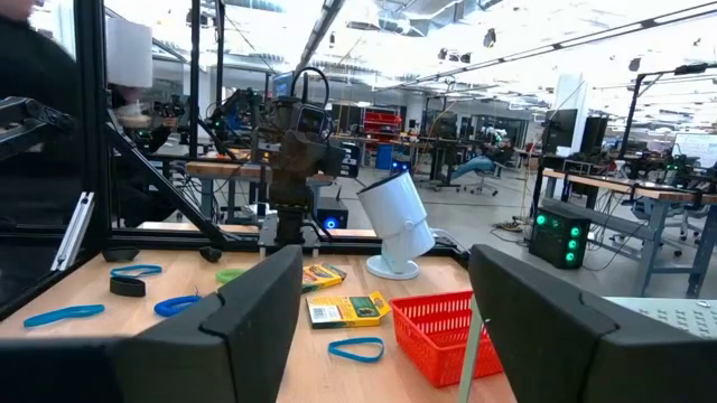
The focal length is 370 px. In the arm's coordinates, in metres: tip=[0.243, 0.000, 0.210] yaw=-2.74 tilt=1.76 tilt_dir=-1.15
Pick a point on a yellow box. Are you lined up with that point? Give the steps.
Yellow box: pixel (334, 311)
Spot straight below the gripper: below the picture
Error right in the picture ≈ -0.026 m
Error up in the picture ≈ 0.383 m
Picture right, in the arm's axes = (cos(yaw), sin(yaw)) = (cos(-2.74), sin(-2.74)) = (-0.920, -0.391)
Picture up, in the arm's axes = (-sin(yaw), cos(yaw)) = (0.391, -0.920)
Move = error right · picture right + error up · picture up = -0.026 · (-0.920, -0.391) + 0.383 · (0.391, -0.920) = (0.174, -0.342) m
Target = tip + move = (0.243, 0.000) + (0.174, -0.342) = (0.417, -0.342) m
Length of the move = √(0.174² + (-0.342)²) = 0.384 m
Lined up (within 0.02 m)? 0.384 ≥ 0.02, so no
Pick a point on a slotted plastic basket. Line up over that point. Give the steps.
Slotted plastic basket: pixel (431, 317)
Spot straight below the gripper: below the picture
Error right in the picture ≈ 0.107 m
Error up in the picture ≈ 0.353 m
Picture right, in the arm's axes = (cos(yaw), sin(yaw)) = (cos(-2.74), sin(-2.74)) = (-0.920, -0.391)
Picture up, in the arm's axes = (-sin(yaw), cos(yaw)) = (0.391, -0.920)
Move = error right · picture right + error up · picture up = 0.107 · (-0.920, -0.391) + 0.353 · (0.391, -0.920) = (0.040, -0.367) m
Target = tip + move = (0.243, 0.000) + (0.040, -0.367) = (0.283, -0.367) m
Length of the move = √(0.040² + (-0.367)²) = 0.369 m
Lined up already (within 0.02 m)? 0.369 ≥ 0.02, so no
